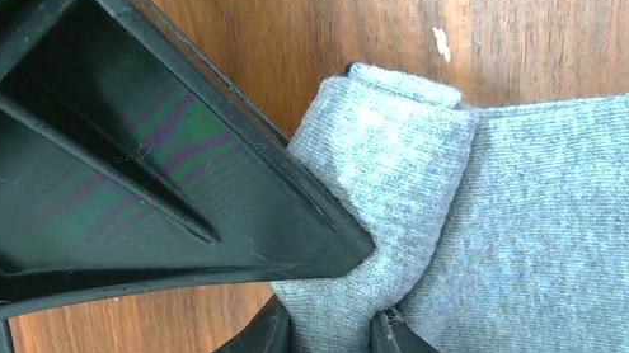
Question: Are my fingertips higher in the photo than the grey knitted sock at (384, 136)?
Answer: no

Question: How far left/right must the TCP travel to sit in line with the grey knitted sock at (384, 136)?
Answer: 1.2 cm right

